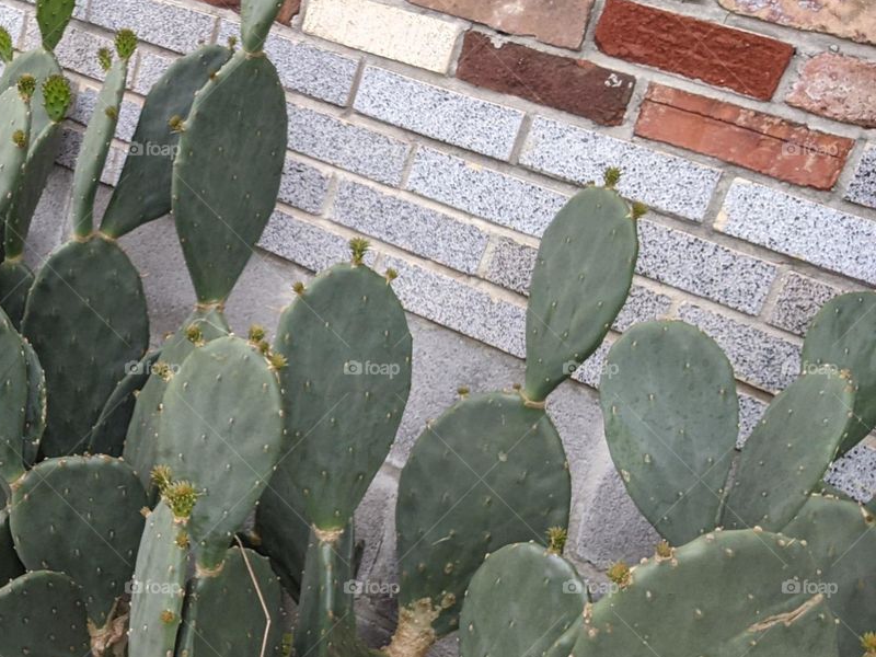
spatial distance the green cactus pad at (705, 653) to the red brick at (742, 138): 0.54 meters
the dark red brick at (693, 47) z distance from camera: 1.55 meters
the speckled gray brick at (633, 164)-the green cactus pad at (705, 653) closer to camera: the green cactus pad
depth to the red brick at (742, 138): 1.54 meters
point (370, 13) observed depth: 1.73 meters
